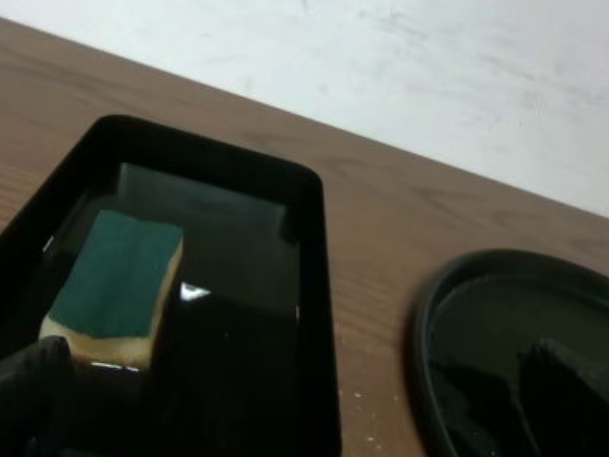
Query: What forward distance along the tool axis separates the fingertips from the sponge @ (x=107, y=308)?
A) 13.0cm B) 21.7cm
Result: A
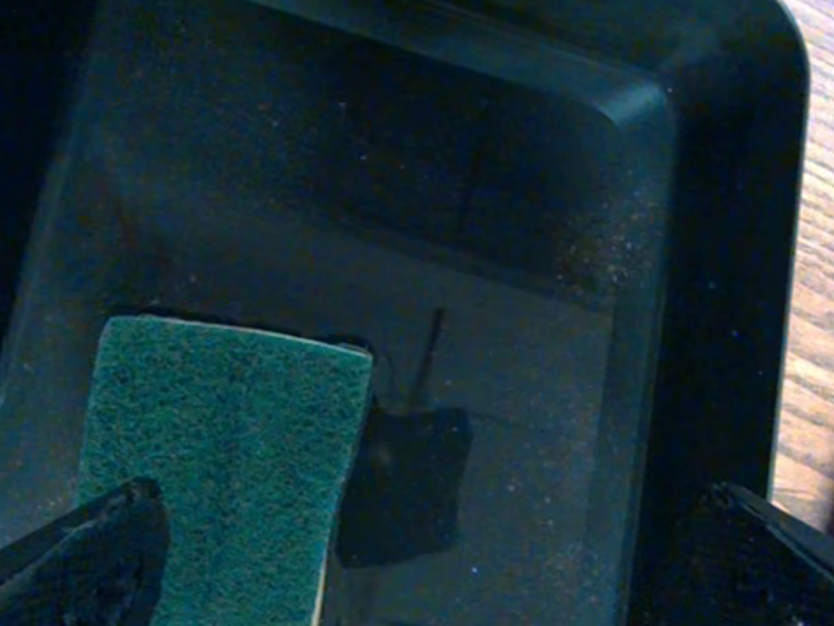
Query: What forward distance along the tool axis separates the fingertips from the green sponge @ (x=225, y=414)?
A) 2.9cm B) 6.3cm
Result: A
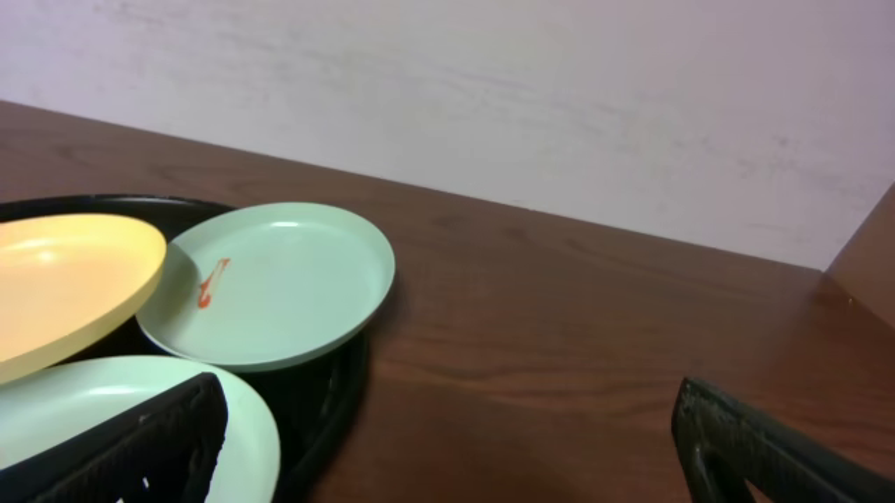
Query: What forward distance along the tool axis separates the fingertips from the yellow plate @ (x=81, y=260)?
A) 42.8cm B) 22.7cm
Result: B
